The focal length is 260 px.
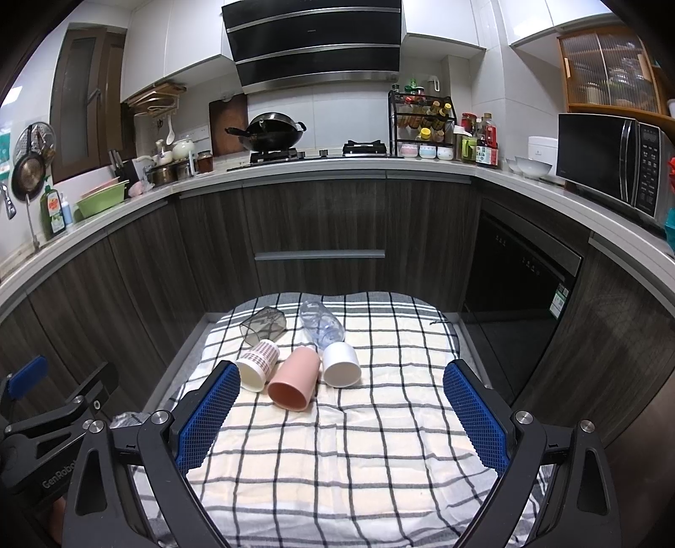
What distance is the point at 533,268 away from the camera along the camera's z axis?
1.988 feet

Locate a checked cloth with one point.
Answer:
(359, 455)

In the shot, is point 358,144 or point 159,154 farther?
point 159,154

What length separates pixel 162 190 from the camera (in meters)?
0.90

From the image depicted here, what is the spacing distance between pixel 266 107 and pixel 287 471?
5.658 feet

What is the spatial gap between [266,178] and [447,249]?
33.03 inches

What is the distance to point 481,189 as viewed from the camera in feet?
2.96

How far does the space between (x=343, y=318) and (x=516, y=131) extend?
44.68 inches

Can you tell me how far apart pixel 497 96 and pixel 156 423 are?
1436 mm

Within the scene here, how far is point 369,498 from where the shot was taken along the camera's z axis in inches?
10.91

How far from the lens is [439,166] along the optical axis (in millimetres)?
889

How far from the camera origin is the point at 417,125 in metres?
1.19

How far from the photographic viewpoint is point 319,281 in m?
1.22

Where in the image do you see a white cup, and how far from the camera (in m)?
[341,365], 0.438 m

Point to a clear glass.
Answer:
(323, 323)

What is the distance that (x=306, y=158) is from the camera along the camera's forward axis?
1006mm

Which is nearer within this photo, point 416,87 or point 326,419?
point 326,419

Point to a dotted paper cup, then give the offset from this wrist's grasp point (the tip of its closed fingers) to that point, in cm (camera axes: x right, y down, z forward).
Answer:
(258, 365), offset (-15.0, 9.9, 31.2)

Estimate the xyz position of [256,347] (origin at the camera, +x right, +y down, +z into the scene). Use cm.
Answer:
(-16.6, 11.2, 48.4)

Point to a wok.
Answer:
[272,135]

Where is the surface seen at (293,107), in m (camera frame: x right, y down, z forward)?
(-0.288, -1.099, 1.263)

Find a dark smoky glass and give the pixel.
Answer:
(264, 325)

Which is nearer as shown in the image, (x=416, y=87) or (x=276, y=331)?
(x=276, y=331)
